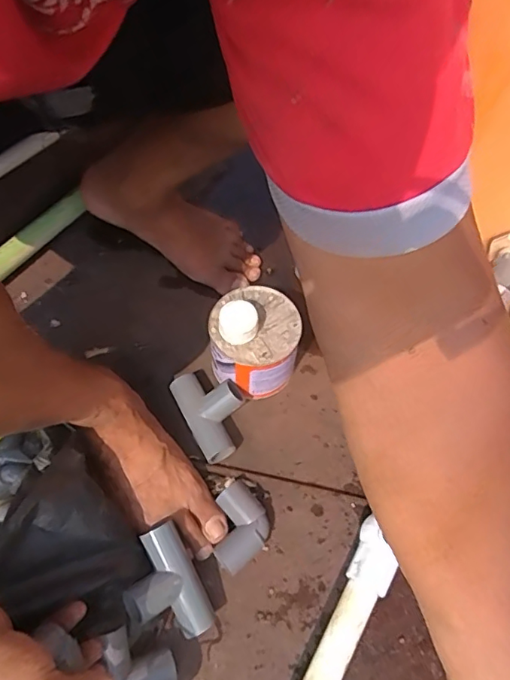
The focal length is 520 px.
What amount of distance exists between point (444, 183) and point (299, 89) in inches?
2.70

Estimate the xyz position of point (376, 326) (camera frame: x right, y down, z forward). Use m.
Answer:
(0.057, -0.007, 0.243)

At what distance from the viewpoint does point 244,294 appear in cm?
58.7

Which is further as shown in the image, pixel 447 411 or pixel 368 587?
pixel 368 587

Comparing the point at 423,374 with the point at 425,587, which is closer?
the point at 423,374

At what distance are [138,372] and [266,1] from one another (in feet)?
1.640

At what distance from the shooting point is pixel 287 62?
0.184 m

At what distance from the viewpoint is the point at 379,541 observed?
0.436 metres

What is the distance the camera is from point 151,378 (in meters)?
0.624

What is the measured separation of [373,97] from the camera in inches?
7.18

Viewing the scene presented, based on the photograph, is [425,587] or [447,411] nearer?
[447,411]

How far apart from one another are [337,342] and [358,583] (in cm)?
25.8

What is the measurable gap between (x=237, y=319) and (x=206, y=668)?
33.4 cm

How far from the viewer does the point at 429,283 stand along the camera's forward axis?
23.5 centimetres

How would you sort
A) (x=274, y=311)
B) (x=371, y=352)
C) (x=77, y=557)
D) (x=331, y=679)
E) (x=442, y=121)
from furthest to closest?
(x=274, y=311) > (x=77, y=557) > (x=331, y=679) > (x=371, y=352) > (x=442, y=121)

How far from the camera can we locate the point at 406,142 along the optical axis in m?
0.194

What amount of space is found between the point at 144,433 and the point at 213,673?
23.0 centimetres

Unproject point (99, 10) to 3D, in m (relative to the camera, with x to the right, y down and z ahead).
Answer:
(-0.077, -0.164, 0.257)

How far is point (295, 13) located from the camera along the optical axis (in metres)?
0.173

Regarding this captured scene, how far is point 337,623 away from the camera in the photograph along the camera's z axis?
0.419 meters

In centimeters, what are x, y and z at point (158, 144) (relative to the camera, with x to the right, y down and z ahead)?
(-10.5, -21.3, 56.5)

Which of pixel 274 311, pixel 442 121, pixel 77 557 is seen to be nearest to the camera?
pixel 442 121

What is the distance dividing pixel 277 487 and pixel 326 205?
0.407 metres
